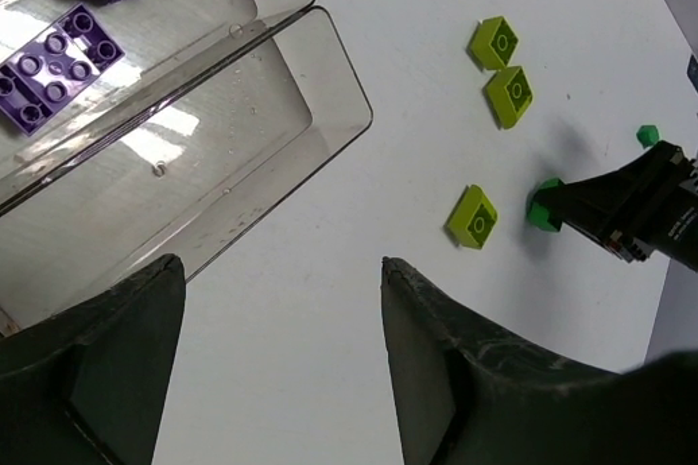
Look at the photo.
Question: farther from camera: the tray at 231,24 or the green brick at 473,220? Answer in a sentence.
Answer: Comparing the tray at 231,24 with the green brick at 473,220, the object at greater depth is the green brick.

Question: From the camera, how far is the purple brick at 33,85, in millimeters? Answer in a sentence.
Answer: The range from the camera to the purple brick at 33,85 is 246 millimeters.

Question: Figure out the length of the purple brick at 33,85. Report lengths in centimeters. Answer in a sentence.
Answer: Along its longest axis, the purple brick at 33,85 measures 6.2 centimeters.

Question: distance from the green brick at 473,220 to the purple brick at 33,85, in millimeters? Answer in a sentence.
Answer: The Euclidean distance from the green brick at 473,220 to the purple brick at 33,85 measures 354 millimeters.

